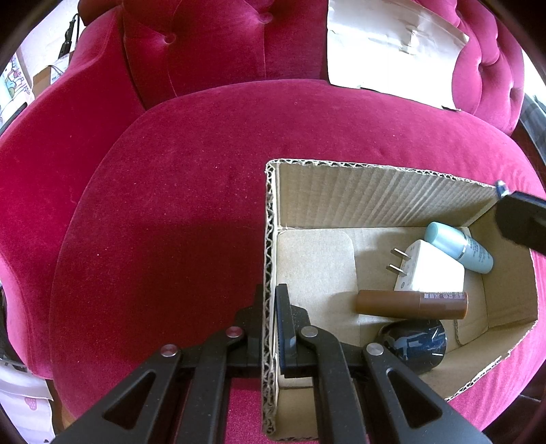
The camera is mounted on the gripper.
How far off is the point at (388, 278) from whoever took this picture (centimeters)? It's about 15.9 cm away.
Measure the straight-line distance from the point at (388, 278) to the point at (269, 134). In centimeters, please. Just about 22.7 cm.
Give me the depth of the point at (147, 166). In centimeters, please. 27.0 cm.
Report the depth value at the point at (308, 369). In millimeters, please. Roughly 66 mm.
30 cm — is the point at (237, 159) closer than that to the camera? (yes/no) yes
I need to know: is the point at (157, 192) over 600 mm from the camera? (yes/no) no
